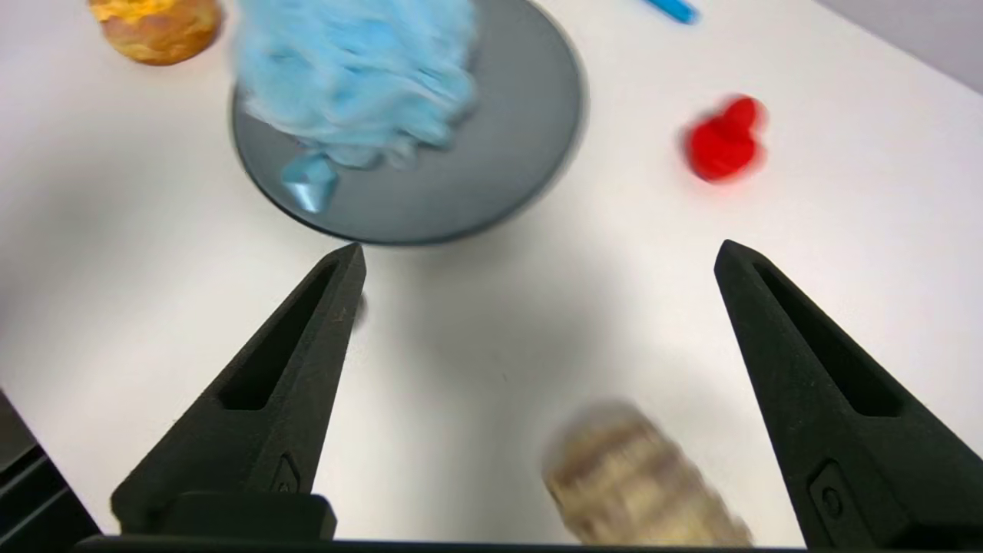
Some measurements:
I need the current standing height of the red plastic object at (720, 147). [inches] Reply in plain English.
It stands 1.8 inches high.
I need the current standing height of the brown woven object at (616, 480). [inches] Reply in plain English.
It's 1.6 inches tall.
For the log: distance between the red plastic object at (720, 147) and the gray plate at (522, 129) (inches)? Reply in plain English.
Straight line: 5.1 inches.
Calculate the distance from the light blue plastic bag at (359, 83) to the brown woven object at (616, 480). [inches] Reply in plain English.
The distance is about 9.3 inches.
